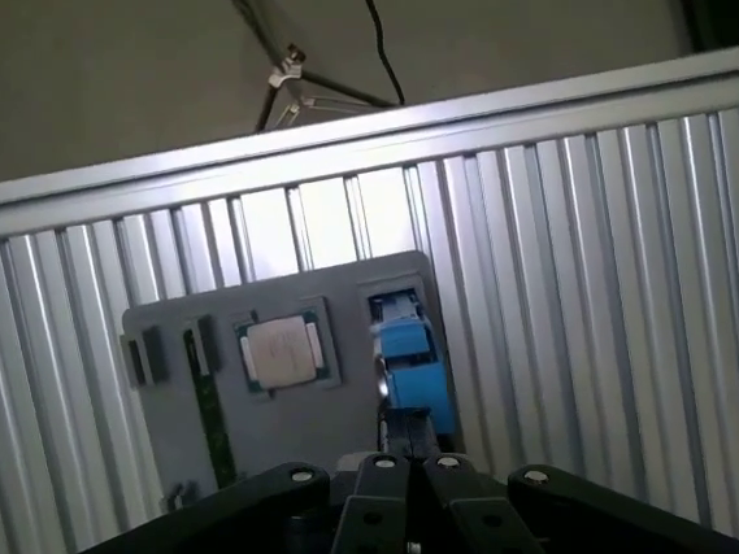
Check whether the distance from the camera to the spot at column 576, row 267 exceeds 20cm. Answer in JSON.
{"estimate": true}
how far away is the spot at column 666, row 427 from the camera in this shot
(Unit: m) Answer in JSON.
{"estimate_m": 0.346}
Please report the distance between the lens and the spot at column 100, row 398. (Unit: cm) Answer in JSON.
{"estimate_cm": 34.4}
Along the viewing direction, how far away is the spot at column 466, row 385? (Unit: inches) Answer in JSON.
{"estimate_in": 13.5}
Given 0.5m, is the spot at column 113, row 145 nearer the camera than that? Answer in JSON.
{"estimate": false}
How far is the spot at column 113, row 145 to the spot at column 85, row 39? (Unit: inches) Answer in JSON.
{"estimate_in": 9.7}
